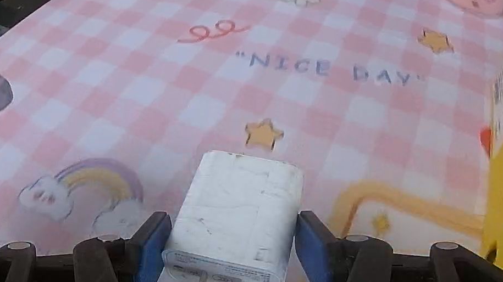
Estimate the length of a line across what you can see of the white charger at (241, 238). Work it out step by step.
Real size ≈ 3.9 cm
Endpoints: (173, 225), (292, 248)
Apparent size = √((292 − 173)² + (248 − 225)²) = 121 px
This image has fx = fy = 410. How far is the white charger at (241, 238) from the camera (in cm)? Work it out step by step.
Depth = focal length × real size / apparent size = 410 × 3.9 / 121 = 13.2 cm
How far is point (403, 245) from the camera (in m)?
0.21
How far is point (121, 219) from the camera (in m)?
0.23
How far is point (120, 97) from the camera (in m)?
0.30
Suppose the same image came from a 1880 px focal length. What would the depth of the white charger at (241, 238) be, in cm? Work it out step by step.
Depth = focal length × real size / apparent size = 1880 × 3.9 / 121 = 60.6 cm
